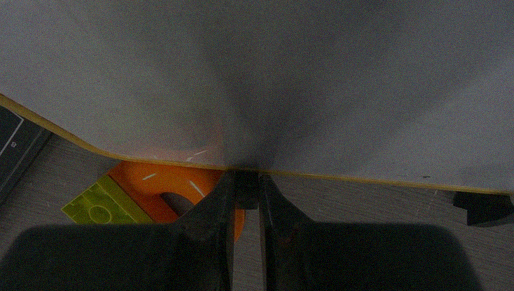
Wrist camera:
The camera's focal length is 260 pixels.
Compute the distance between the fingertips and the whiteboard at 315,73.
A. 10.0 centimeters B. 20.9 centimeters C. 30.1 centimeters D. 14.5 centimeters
A. 10.0 centimeters
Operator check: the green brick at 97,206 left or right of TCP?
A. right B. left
B. left
